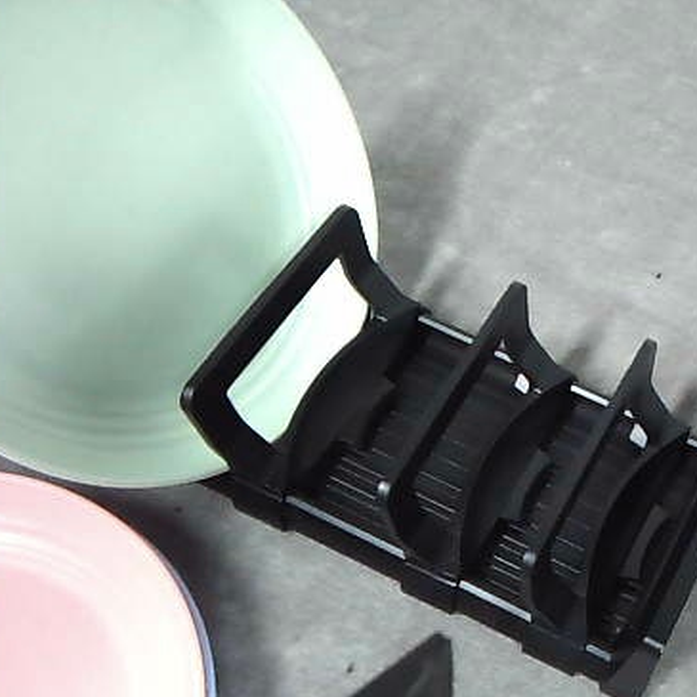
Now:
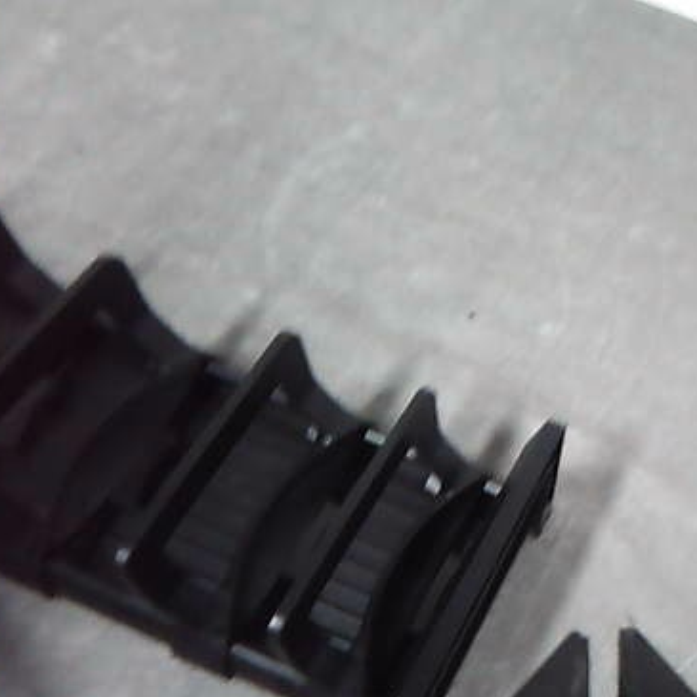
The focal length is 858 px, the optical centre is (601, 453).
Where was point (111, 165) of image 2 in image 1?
hidden
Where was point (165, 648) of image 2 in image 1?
[391, 581]
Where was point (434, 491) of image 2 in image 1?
[640, 444]
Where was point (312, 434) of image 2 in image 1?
[523, 385]
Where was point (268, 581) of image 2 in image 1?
[489, 522]
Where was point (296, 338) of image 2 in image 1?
[524, 289]
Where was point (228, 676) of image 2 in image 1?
[450, 611]
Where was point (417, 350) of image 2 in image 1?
[608, 308]
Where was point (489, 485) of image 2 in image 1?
[690, 441]
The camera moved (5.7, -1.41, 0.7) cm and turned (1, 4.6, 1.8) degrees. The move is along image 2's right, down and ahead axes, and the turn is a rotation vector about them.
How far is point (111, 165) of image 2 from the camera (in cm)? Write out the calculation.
Same point in image 1: hidden, so can't triangulate
Depth by eye ≈ 44.8 cm
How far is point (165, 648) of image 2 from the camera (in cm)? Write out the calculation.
Same point in image 1: (391, 581)
Lens distortion: small
With the camera's turn undone = (391, 581) rotated by (-1, -4.6, -1.8) degrees = (320, 607)
Disparity in x = 320 - 165 = 155 px
Pixels from centre = 320 - 601 = -281 px
Depth = (focal length · move right - pixels from centre · move ahead) / disparity = (858 · 5.7 - (-281) · 0.7) / 155 = (4890.6 - (-196.7)) / 155 = 5087.3 / 155 = 32.8 cm
